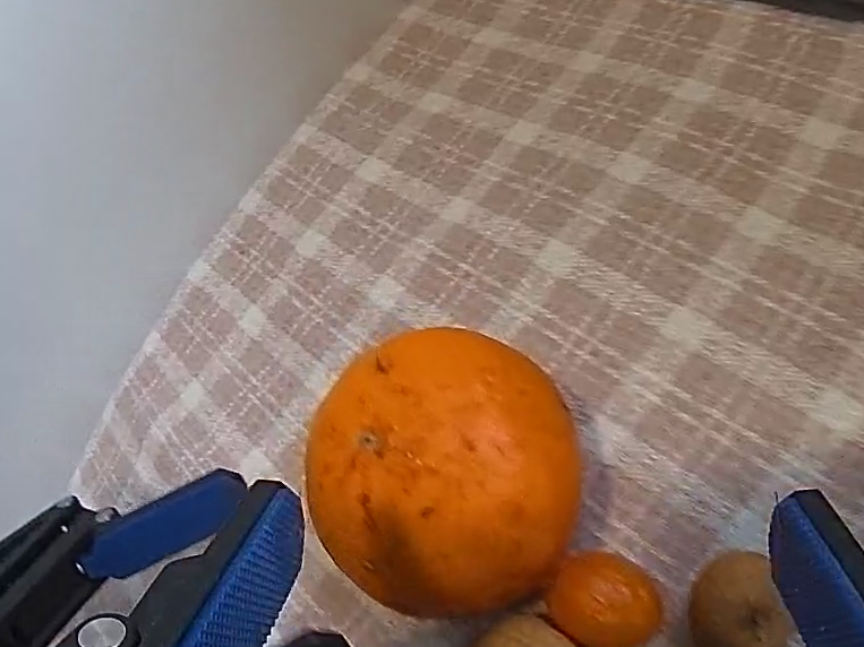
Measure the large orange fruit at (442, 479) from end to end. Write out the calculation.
Real size ~ 6.8 cm
Edges: (442, 328), (442, 615)
Size in the image = 615 - 328 = 287 px
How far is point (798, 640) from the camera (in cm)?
14.5
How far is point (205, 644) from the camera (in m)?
0.073
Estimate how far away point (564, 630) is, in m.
0.156
